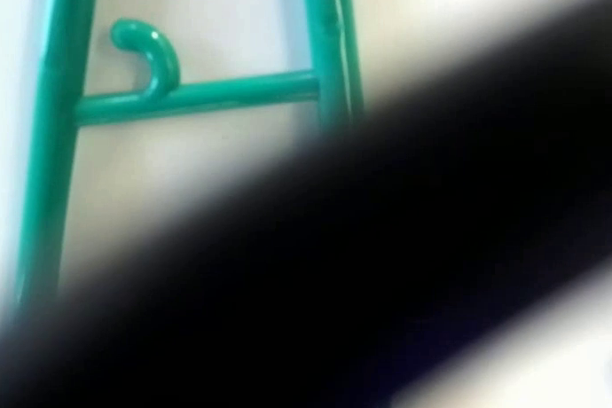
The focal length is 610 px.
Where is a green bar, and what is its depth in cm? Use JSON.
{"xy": [290, 87], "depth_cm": 12.2}
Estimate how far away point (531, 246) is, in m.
0.134
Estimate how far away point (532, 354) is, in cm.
14.3
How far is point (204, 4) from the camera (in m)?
0.118
